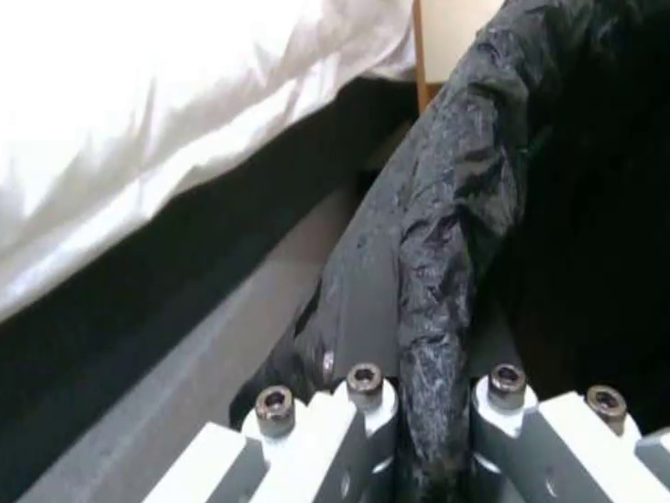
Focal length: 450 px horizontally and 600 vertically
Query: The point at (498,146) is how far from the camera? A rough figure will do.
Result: Around 12 centimeters
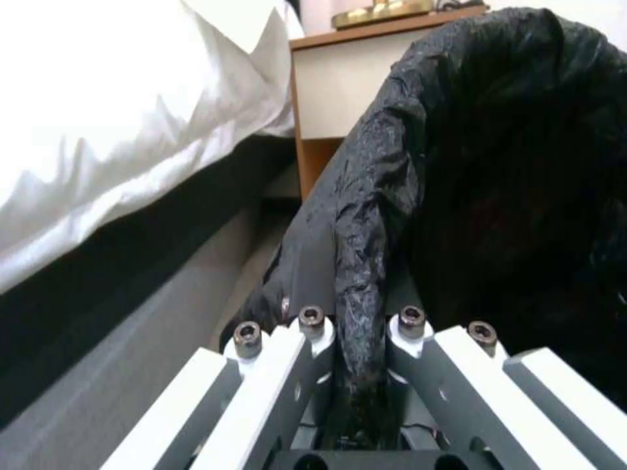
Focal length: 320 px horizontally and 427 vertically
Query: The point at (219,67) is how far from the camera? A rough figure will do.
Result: Around 50 centimeters
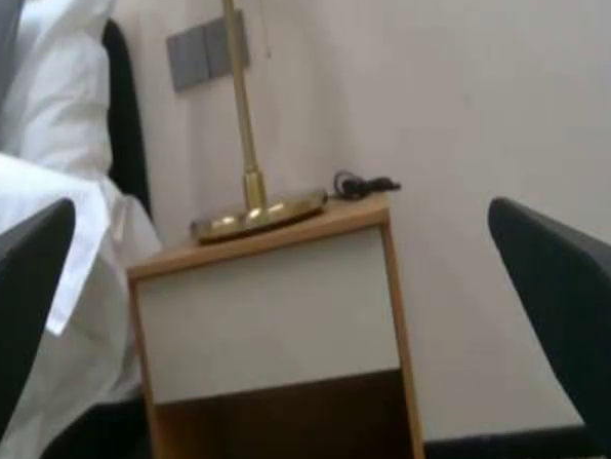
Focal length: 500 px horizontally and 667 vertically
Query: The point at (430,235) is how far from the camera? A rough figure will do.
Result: Around 100 centimeters
